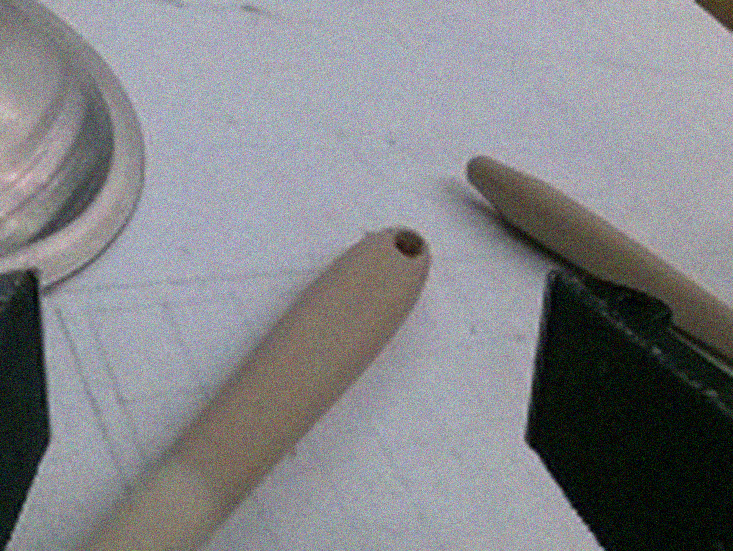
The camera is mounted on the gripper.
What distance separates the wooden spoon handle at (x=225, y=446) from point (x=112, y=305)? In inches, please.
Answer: 1.8 inches
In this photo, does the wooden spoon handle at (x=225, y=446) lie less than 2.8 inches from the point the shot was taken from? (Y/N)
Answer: N
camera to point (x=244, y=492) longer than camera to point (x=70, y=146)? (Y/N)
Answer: N
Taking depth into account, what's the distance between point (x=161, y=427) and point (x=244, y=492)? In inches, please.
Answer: 0.9 inches
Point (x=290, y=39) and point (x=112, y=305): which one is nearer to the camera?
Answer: Point (x=112, y=305)
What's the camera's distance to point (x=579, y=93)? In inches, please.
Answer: 16.4 inches
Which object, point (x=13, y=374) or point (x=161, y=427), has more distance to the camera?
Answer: Point (x=161, y=427)
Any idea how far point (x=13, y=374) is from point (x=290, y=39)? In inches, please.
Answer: 9.5 inches
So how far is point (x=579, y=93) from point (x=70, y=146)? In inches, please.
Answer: 11.2 inches
